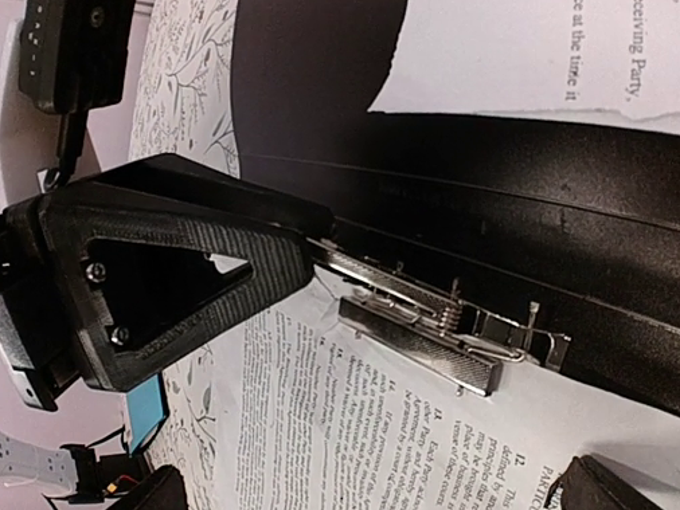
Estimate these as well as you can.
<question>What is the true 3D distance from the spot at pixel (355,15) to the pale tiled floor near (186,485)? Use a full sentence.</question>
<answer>I don't see a pale tiled floor.</answer>
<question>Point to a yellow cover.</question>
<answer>I don't see any yellow cover in this image.</answer>
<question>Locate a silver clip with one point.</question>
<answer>(442,321)</answer>
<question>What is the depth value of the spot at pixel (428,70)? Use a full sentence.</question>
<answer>Measured from the camera, the spot at pixel (428,70) is 13.6 centimetres away.</answer>
